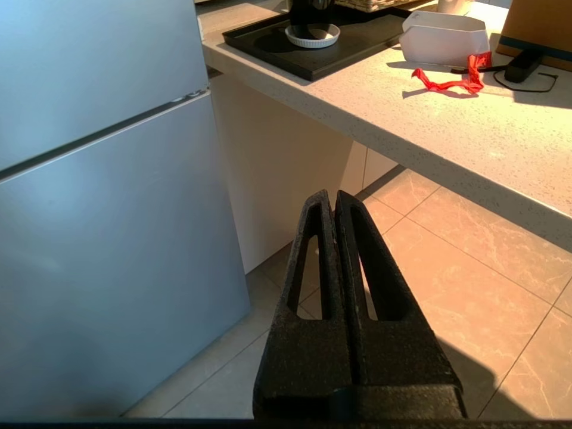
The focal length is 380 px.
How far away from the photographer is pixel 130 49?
604 mm

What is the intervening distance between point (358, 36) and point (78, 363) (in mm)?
913

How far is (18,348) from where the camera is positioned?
73.8 cm

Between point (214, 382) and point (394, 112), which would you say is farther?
point (214, 382)

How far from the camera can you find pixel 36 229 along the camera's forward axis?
0.647 meters

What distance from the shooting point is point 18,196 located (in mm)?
603

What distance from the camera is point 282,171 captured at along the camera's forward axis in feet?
3.767

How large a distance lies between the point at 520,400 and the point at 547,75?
898mm

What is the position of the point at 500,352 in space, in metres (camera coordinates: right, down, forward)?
(0.658, 0.422, 1.139)

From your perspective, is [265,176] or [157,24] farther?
[265,176]

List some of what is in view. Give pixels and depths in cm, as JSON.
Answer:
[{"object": "floor", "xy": [484, 286], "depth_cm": 130.3}]

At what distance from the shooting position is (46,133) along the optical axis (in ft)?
1.917

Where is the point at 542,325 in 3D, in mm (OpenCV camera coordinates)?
(830, 360, 1198)

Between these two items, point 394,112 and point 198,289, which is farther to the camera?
point 198,289

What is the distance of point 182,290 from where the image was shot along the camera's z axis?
977 mm

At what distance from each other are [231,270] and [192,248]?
0.183 meters

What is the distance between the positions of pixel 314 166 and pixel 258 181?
0.241 metres

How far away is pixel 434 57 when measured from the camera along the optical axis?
649 mm
